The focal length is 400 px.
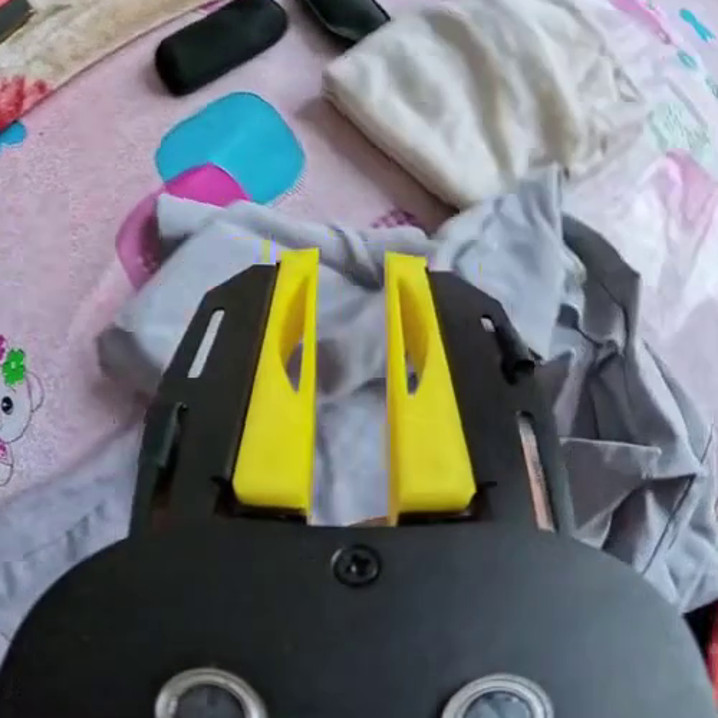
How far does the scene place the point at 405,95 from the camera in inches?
12.40

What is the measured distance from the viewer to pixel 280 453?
2.77 inches

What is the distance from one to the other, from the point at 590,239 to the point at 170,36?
48.3 cm

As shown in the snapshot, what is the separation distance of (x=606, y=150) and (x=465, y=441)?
44.7 centimetres

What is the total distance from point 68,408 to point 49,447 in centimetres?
4.3

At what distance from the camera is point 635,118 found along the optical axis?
33.7cm

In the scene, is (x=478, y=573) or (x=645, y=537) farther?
(x=645, y=537)

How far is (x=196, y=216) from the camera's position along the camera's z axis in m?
0.286

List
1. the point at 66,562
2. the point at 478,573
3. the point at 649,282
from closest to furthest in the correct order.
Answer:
the point at 478,573 < the point at 66,562 < the point at 649,282

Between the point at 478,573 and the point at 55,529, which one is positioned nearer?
the point at 478,573

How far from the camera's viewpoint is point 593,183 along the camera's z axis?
36.5 cm

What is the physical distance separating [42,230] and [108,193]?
82 millimetres

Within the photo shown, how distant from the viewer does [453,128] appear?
1.054 feet

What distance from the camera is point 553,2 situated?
292 mm

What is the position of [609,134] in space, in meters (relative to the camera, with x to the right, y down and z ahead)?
(0.273, -0.220, 0.331)

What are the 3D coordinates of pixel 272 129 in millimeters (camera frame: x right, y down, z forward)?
(-86, -218, 339)

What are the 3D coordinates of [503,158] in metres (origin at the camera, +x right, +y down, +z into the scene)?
(0.141, -0.182, 0.332)

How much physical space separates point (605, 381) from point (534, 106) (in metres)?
0.270

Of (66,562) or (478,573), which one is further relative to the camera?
(66,562)

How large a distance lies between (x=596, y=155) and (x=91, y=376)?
1.785 ft

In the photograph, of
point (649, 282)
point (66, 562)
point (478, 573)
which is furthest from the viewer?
point (649, 282)

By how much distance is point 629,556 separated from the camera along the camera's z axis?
0.300 metres

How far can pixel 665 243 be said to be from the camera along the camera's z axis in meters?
0.370
